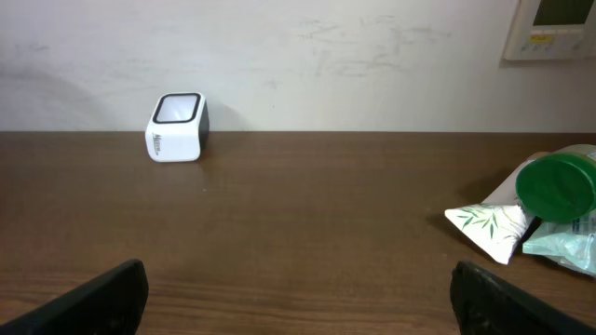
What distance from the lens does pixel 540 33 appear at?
1.652 ft

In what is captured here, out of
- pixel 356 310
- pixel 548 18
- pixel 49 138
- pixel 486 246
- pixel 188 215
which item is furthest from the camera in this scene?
pixel 49 138

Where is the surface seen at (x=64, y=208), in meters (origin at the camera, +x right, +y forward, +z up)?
(-0.320, 0.415, -0.059)

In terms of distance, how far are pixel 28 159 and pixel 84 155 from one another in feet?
0.317

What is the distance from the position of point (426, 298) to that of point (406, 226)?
0.102 meters

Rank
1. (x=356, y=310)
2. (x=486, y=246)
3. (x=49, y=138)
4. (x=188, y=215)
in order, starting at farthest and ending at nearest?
(x=49, y=138) > (x=188, y=215) > (x=486, y=246) > (x=356, y=310)

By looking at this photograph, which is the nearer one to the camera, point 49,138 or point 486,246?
point 486,246

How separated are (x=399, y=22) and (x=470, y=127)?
26.0 cm

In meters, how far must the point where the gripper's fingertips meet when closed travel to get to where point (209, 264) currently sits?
0.255

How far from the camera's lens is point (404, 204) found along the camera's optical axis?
409mm

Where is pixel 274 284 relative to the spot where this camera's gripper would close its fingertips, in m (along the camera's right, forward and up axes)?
(-0.021, 0.204, -0.082)

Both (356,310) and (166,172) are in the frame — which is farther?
(166,172)

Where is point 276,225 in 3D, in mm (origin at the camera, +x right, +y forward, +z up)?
(-24, 376, -73)

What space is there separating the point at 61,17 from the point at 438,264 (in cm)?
73.6

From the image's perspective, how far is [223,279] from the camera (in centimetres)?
30.6

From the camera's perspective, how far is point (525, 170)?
12.94 inches

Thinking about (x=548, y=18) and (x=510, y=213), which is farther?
(x=548, y=18)

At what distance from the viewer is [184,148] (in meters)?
0.513

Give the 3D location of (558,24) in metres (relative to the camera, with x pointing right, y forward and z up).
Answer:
(0.434, 0.495, 0.235)

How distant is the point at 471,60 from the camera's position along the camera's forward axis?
54.9 centimetres

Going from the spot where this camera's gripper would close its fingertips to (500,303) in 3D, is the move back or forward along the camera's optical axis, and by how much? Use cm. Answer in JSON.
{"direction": "back", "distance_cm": 2.3}

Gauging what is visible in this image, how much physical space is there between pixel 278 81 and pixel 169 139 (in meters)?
0.231

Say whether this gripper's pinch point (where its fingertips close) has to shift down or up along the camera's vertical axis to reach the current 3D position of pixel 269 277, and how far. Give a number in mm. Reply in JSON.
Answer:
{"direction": "down", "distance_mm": 78}

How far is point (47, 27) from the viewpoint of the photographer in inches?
22.24

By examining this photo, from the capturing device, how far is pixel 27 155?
1.849 ft

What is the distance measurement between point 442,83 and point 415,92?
0.167ft

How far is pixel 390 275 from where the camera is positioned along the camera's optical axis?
1.000 ft
